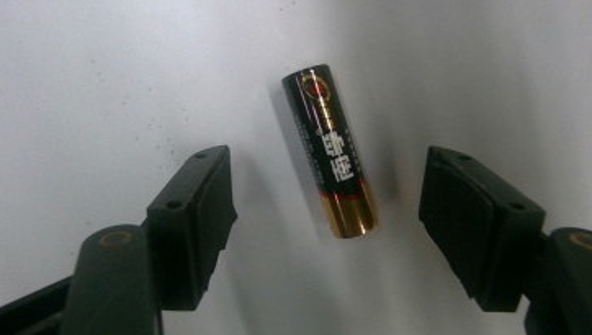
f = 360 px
How far does the battery at (x=329, y=152) lie from the point of view of this shot (m)?
=> 0.096 m
quick check: point (x=368, y=187) or point (x=517, y=192) closer to cam?
=> point (x=517, y=192)
i need the depth for point (x=336, y=312)
I need it in m.
=> 0.120 m
Estimate the distance that separates point (x=267, y=22) and point (x=581, y=160). I need it in m.
=> 0.114 m
